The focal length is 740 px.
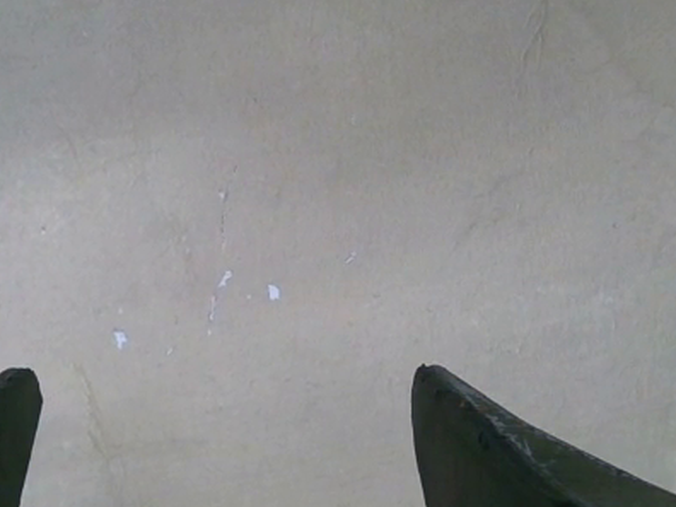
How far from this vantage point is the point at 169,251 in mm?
316

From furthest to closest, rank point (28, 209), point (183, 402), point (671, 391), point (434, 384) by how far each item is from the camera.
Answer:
point (671, 391) → point (183, 402) → point (28, 209) → point (434, 384)

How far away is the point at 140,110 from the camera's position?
0.996 ft

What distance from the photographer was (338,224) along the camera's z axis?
1.059ft

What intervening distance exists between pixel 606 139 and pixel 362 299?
0.412 feet

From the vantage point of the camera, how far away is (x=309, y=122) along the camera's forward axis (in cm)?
31.3

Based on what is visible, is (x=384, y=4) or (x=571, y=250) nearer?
(x=384, y=4)

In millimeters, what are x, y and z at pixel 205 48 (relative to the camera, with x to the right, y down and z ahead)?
(-56, -85, 302)

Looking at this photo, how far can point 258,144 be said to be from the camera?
0.312 meters

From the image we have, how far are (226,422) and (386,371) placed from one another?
77 millimetres

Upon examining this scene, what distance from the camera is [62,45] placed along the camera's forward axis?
29.5cm

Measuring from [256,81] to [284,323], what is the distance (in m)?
0.106

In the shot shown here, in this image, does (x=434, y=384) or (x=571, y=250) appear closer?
(x=434, y=384)

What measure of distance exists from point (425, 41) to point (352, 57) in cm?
3.1

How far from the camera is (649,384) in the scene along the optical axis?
0.354 metres

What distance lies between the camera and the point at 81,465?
33.0 centimetres

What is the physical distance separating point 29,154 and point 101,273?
59mm

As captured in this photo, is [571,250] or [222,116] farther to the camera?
[571,250]

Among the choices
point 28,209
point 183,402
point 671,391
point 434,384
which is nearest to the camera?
point 434,384

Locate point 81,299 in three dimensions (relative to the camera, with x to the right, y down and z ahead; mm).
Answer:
(-114, 20, 316)

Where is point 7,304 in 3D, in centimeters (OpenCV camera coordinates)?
(-14.7, 2.3, 31.2)

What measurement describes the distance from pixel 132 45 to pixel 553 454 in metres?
0.254

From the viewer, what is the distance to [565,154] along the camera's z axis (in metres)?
0.328
